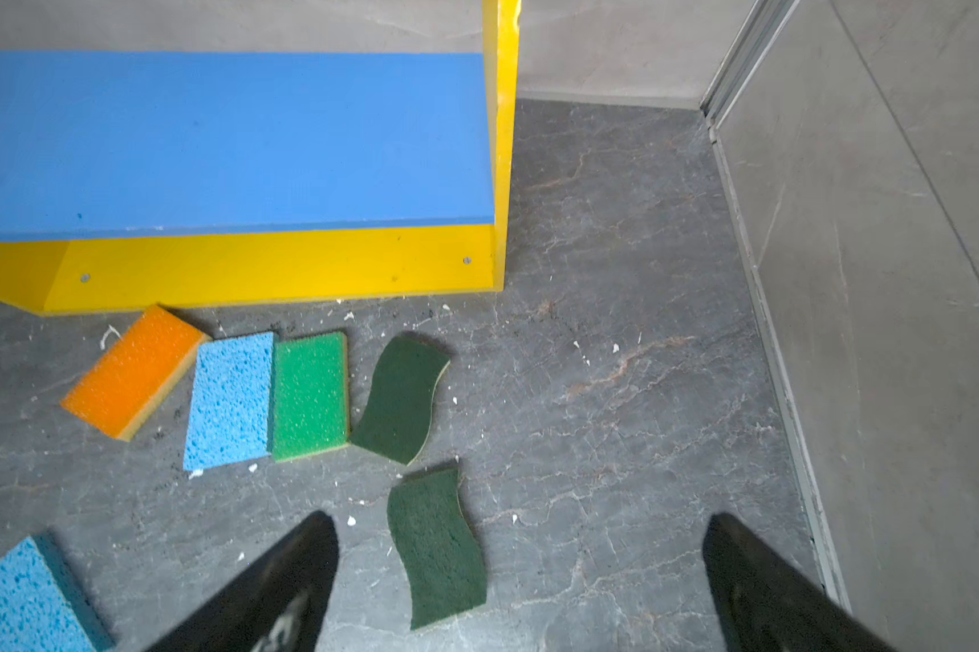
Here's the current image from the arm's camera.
[request] narrower than 0.03m, the bright green sponge at (309,361)? True or false?
[reply] False
[request] How far is the orange sponge at (134,375) from the dark green sponge at (431,534) (meters)? Digits only.
[reply] 0.338
[request] Let's figure out how wide the orange sponge at (134,375) is. Use meters. Digits only.
[reply] 0.075
